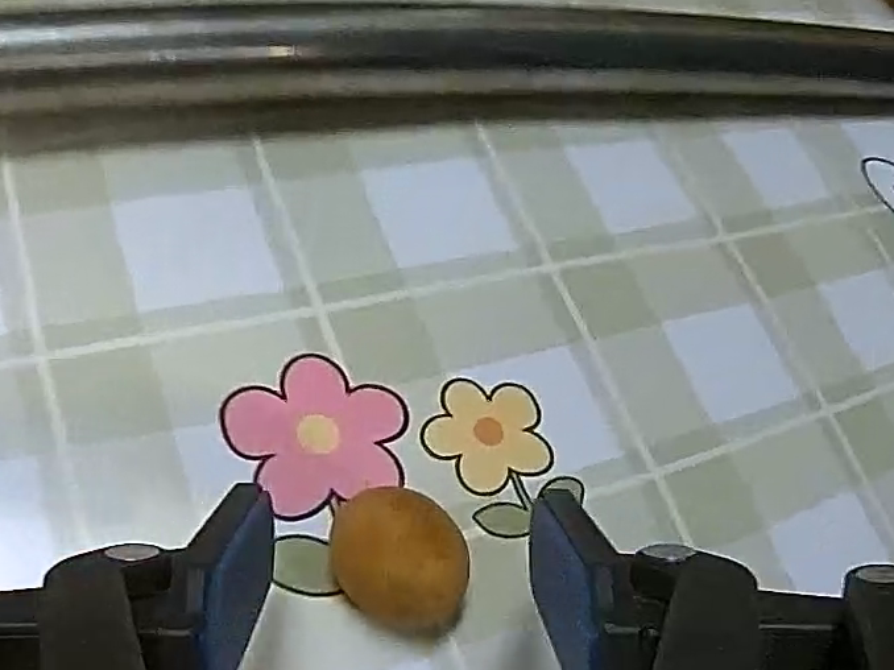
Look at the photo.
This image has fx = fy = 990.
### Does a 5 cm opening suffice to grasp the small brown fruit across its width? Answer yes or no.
Yes.

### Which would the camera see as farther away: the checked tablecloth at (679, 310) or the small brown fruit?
The checked tablecloth.

